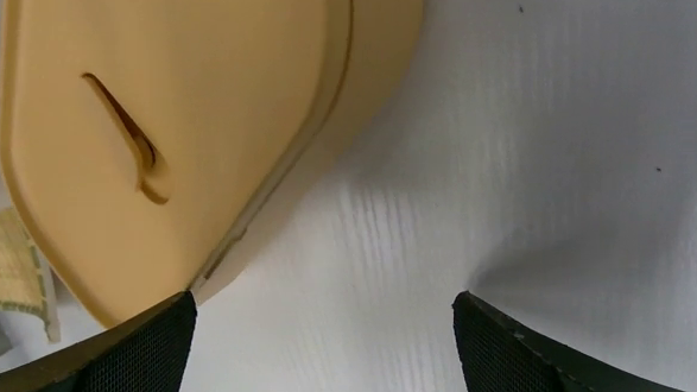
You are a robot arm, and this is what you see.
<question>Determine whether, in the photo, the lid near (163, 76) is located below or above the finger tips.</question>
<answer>Above.</answer>
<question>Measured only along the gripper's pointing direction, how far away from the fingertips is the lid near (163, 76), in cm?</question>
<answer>About 2.6 centimeters.</answer>
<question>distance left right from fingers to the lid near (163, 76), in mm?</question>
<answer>Left 40 millimeters.</answer>
